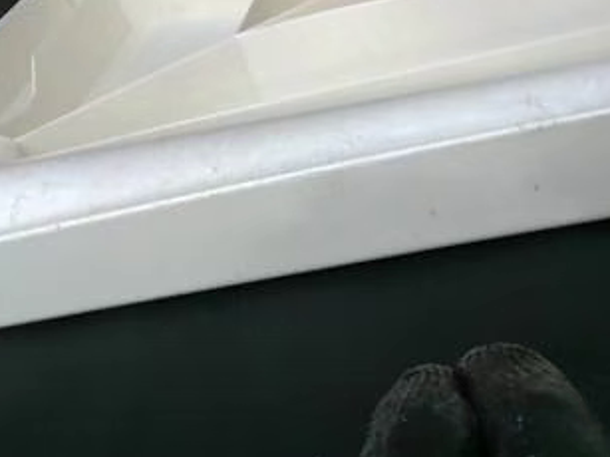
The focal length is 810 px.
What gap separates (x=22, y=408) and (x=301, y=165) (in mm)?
95

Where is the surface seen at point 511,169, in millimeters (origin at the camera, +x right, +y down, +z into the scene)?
(49, -14, 188)

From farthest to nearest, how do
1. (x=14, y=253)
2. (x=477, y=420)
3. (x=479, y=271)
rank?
1. (x=14, y=253)
2. (x=479, y=271)
3. (x=477, y=420)

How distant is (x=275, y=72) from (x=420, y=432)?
0.753 feet

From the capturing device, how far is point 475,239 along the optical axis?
0.183m

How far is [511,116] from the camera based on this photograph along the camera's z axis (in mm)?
186

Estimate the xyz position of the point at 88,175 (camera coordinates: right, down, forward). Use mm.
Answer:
(-57, -14, 229)

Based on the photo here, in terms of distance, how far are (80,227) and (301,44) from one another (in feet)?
0.340

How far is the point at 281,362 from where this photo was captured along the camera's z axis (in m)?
0.195

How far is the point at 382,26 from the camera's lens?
10.78 inches

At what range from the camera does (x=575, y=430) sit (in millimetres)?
65

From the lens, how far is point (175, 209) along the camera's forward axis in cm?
21.9

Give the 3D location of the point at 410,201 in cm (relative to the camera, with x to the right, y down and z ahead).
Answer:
(2.6, -0.6, 19.8)

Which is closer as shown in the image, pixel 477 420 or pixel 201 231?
pixel 477 420

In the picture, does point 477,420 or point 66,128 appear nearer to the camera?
point 477,420

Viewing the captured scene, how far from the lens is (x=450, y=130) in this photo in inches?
7.54

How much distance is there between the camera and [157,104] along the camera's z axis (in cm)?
28.0

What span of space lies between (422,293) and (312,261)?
4.4 centimetres

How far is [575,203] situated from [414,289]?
0.042 m

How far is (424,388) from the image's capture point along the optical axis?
0.255ft

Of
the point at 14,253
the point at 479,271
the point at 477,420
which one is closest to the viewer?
the point at 477,420

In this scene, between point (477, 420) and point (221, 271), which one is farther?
point (221, 271)

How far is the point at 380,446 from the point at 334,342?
12.3 centimetres
